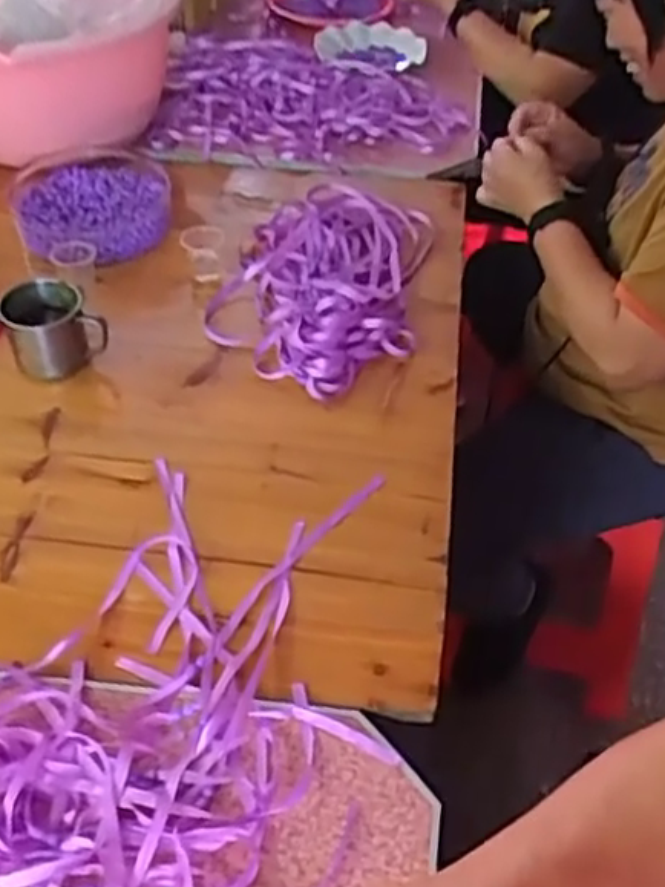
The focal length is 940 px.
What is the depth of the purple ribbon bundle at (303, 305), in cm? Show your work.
Edge pixels: (348, 185), (269, 380)
Actual span ≈ 25.4 cm
Span in the image = √((348 − 269)² + (380 − 185)²) = 210 px
Depth = focal length × actual span / span in the image = 940 × 25.4 / 210 = 113.7 cm
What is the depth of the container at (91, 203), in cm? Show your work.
Edge pixels: (13, 209), (172, 209)
Actual span ≈ 20.8 cm
Span in the image = 172 − 13 = 159 px
Depth = focal length × actual span / span in the image = 940 × 20.8 / 159 = 123.0 cm
